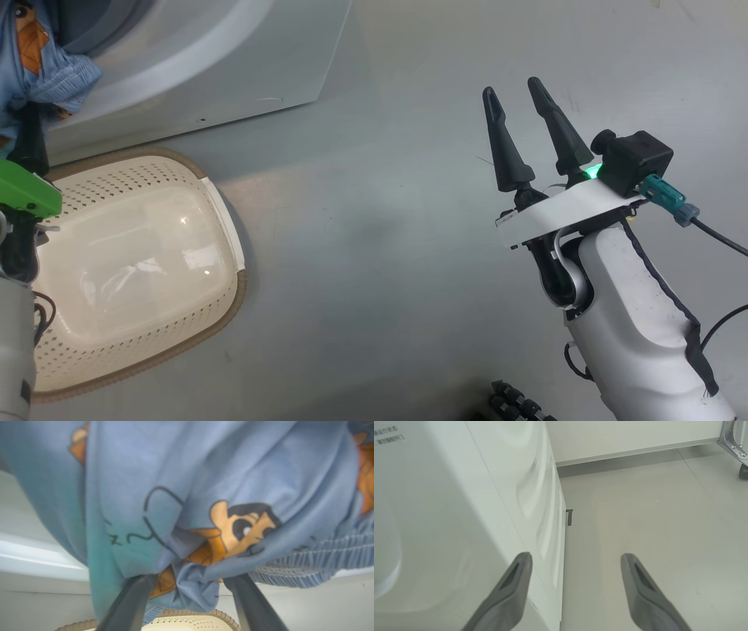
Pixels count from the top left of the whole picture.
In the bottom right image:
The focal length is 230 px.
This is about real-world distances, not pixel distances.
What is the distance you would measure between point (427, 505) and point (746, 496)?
2.543 feet

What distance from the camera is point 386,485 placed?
182 mm

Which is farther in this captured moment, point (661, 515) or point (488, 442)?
point (661, 515)

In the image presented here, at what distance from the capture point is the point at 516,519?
28.4 centimetres

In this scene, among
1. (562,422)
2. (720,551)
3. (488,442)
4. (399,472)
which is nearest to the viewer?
(399,472)

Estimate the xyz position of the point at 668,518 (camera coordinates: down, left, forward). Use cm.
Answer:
(-2.1, -29.6, 62.7)

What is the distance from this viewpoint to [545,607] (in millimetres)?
360

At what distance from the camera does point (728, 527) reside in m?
0.564

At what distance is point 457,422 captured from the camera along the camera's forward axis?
18.5 cm

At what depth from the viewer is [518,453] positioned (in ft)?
1.048

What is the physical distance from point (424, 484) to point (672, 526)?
0.587m

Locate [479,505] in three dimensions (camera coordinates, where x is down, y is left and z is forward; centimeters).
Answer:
(-1.8, 7.2, 20.4)

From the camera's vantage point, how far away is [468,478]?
192 millimetres

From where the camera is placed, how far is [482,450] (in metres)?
0.222

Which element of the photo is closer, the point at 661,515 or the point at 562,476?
the point at 661,515

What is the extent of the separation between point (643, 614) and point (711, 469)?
0.849 m
